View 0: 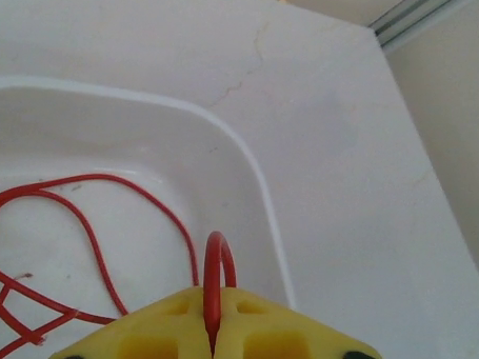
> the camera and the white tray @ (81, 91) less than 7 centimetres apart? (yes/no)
no
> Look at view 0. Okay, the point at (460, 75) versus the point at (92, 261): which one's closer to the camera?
point at (92, 261)
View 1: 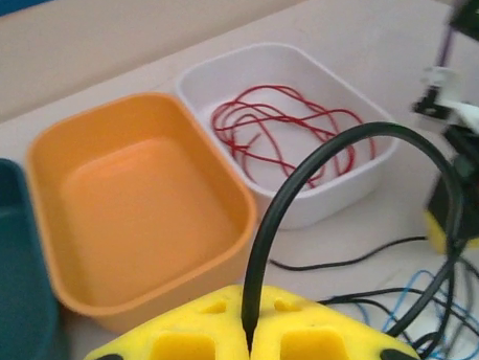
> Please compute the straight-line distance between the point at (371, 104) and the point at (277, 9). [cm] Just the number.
39.5
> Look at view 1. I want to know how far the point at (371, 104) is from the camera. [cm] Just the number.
40.9
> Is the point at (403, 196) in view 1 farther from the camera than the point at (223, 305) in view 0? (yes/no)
yes
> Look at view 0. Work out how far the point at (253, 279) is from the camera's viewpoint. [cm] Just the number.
22.1
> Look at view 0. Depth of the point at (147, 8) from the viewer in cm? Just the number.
30.4
